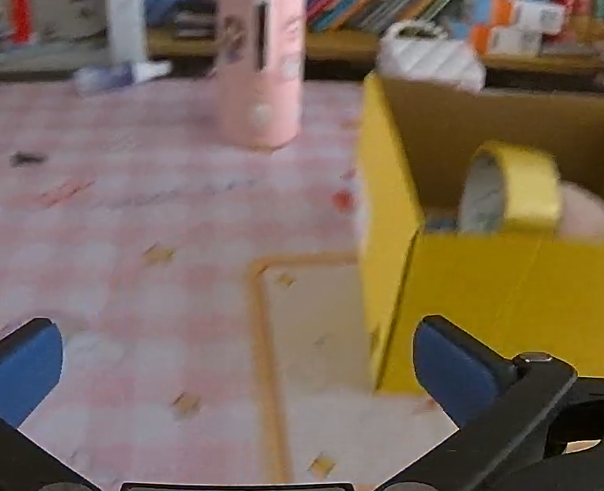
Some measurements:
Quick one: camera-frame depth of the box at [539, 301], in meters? 0.29 m
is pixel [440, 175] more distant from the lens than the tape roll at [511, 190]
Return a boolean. True
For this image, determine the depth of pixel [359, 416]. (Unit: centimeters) 32 cm
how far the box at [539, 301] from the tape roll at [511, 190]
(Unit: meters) 0.09 m
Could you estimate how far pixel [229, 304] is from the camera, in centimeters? 39 cm
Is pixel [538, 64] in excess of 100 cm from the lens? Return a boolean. False
